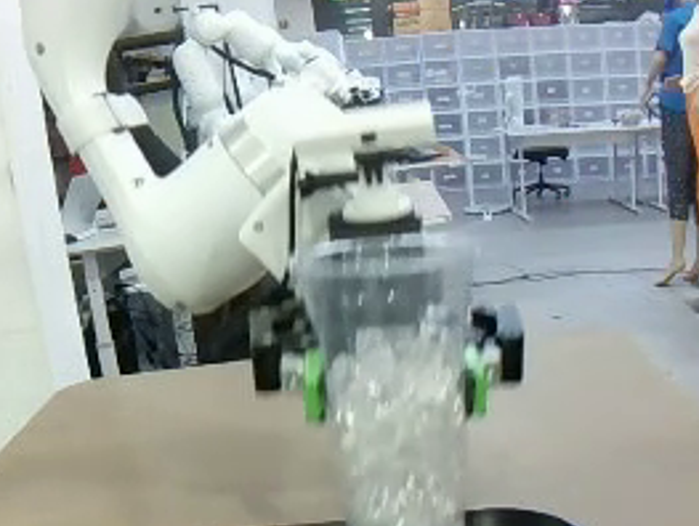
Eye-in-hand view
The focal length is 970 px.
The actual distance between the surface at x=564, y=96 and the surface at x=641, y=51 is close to 2 ft.
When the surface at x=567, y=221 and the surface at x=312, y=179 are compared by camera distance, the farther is the surface at x=567, y=221.
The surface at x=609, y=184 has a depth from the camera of 20 ft.
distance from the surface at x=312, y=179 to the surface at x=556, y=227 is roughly 19 ft
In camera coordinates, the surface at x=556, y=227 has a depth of 20 ft.
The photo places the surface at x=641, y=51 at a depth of 19 ft.
